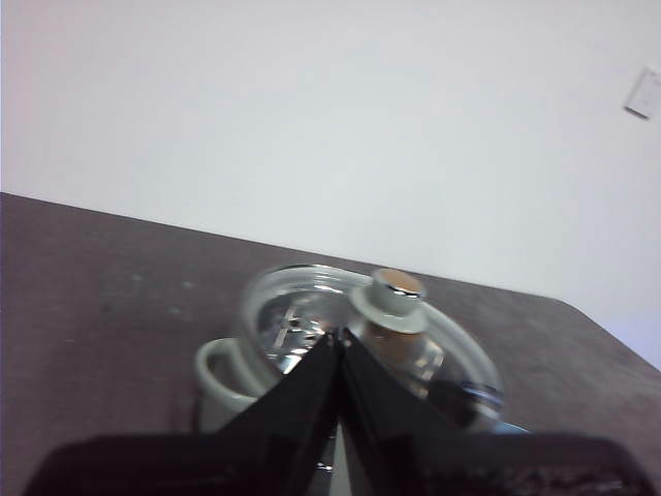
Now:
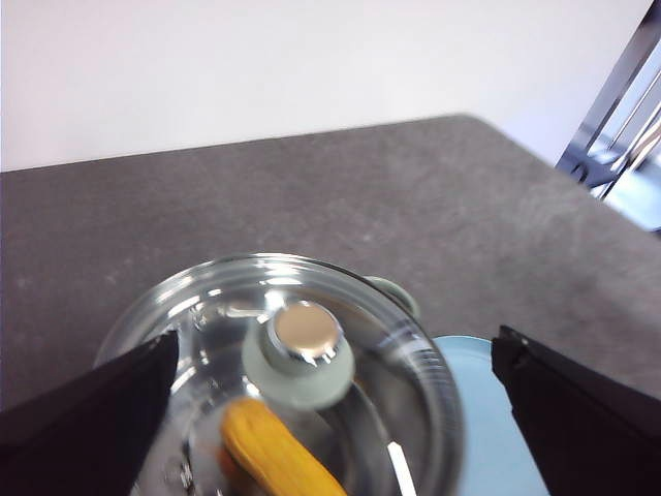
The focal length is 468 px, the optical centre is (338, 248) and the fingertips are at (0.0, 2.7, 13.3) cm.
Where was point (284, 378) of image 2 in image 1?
[379, 310]
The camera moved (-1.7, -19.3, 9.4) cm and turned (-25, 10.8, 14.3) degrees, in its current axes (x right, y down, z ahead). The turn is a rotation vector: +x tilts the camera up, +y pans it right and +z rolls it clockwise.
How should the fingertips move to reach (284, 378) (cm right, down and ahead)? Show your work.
In image 1: (379, 310)
Lens distortion: small
Corrected for the turn = (379, 310) rotated by (25, -10.8, -14.3) degrees = (278, 101)
Shift in y = 101 − 378 = -277 px
Pixels from centre = 101 − 248 = -147 px
Depth = (focal length × move down − pixels from centre × move ahead) ÷ shift = (468 × (-19.3) − (-147) × 9.4) ÷ (-277) = (-9032.4 − (-1381.8)) ÷ (-277) = -7650.6 ÷ (-277) = 27.6 cm
Right of the camera = (x − centre x) × depth ÷ focal length = (284 − 338) × 27.6 ÷ 468 = -3.2 cm
Down from the camera = (y − centre y) × depth ÷ focal length = (378 − 248) × 27.6 ÷ 468 = 7.7 cm
From the fingertips = (right, down, depth) − fingertips = (-3.2, 7.7, 27.6) − (0.0, 2.7, 13.3) = (-3.2, 5.0, 14.3) cm
Between the fingers? no
